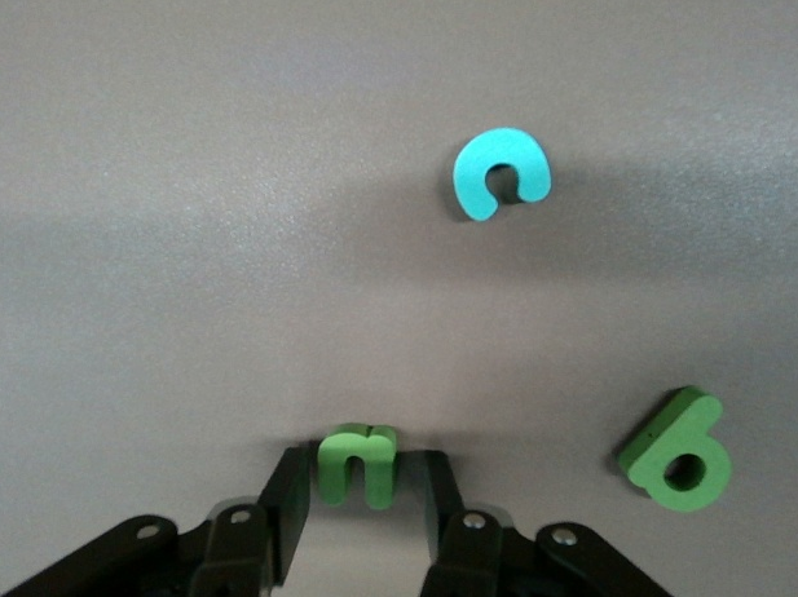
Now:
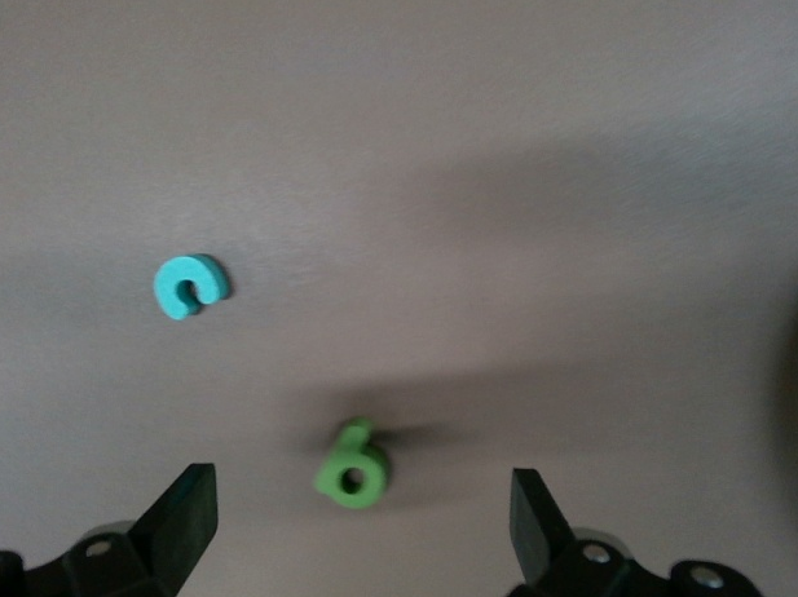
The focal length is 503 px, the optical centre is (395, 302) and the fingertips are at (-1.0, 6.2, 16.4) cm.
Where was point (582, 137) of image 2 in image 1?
out of view
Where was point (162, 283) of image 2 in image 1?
[468, 165]
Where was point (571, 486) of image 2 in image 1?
out of view
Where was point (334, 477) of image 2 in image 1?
[660, 466]
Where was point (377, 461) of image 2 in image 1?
[724, 447]
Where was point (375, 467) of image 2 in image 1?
[721, 454]
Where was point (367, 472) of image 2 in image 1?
[709, 461]
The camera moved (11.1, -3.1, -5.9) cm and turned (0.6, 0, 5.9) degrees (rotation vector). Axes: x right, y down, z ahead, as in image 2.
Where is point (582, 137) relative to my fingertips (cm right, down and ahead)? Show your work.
Match in image 1: out of view, so can't triangulate
Depth: about 17.3 cm
Right of the camera = (x - centre x) * depth / focal length = (582 - 395) * 17.3 / 503 = 6.4 cm
Down from the camera = (y - centre y) * depth / focal length = (137 - 302) * 17.3 / 503 = -5.7 cm
From the fingertips = (right, down, depth) - fingertips = (6.4, -5.7, 17.3) - (-1.0, 6.2, 16.4) = (7.4, -11.9, 0.9) cm
Is that point where the fingertips would close? no
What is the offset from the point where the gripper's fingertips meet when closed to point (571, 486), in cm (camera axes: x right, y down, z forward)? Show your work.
Match in image 1: out of view, so can't triangulate
Depth: about 19.5 cm
Right of the camera = (x - centre x) * depth / focal length = (571 - 395) * 19.5 / 503 = 6.8 cm
Down from the camera = (y - centre y) * depth / focal length = (486 - 302) * 19.5 / 503 = 7.1 cm
From the fingertips = (right, down, depth) - fingertips = (6.8, 7.1, 19.5) - (-1.0, 6.2, 16.4) = (7.8, 0.9, 3.1) cm
Is that point where the fingertips would close? no
